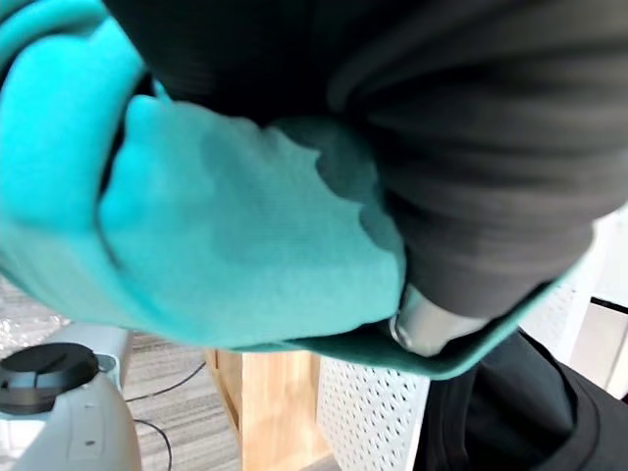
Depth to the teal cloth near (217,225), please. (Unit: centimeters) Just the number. 7.2
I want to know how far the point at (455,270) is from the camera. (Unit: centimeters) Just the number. 7.5
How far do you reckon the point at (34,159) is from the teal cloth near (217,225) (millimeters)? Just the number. 41
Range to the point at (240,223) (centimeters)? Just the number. 7.3
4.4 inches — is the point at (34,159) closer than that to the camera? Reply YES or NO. YES.
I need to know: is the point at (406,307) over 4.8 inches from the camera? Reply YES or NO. NO.
